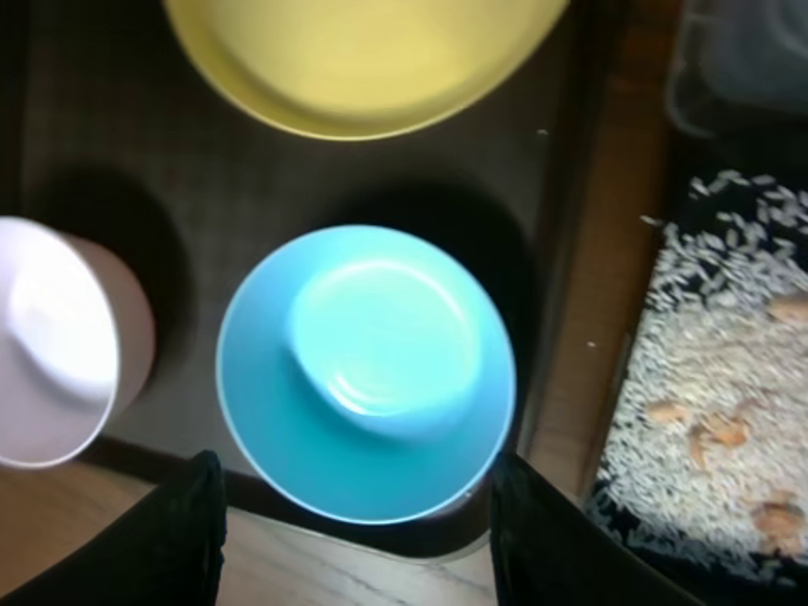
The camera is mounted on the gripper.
Query: If someone slid the rice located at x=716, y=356 farther out on the gripper's same side, would it move right or left as seen by the camera? Answer in JSON.
Result: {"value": "right"}
Query: Cutting the print down the middle and keeping only the right piece, would you still have most of the brown tray located at x=132, y=160? Answer in JSON.
Result: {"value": "no"}
